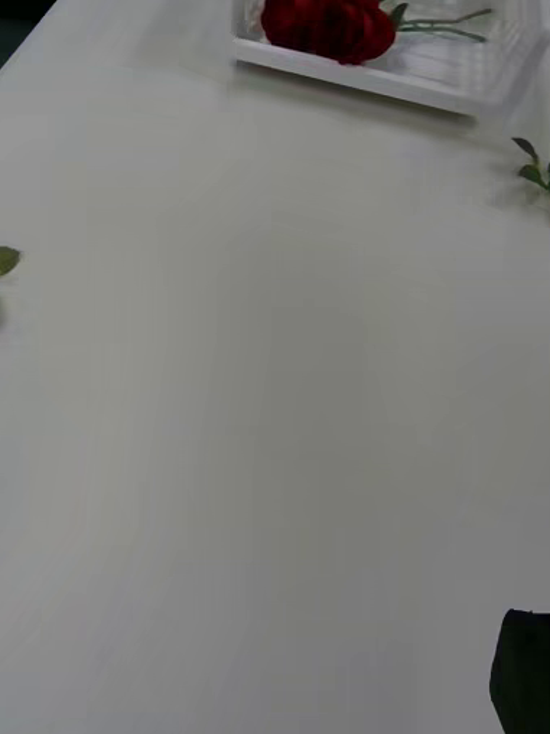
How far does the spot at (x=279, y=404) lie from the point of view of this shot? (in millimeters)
466 mm from the camera.
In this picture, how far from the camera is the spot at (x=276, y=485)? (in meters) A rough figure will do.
Approximately 0.43 m.
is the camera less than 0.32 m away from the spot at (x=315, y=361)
no
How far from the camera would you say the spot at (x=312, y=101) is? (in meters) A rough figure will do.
The spot at (x=312, y=101) sits about 0.67 m away.
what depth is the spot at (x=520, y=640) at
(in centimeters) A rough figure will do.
About 10 cm from the camera.
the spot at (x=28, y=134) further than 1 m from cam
no
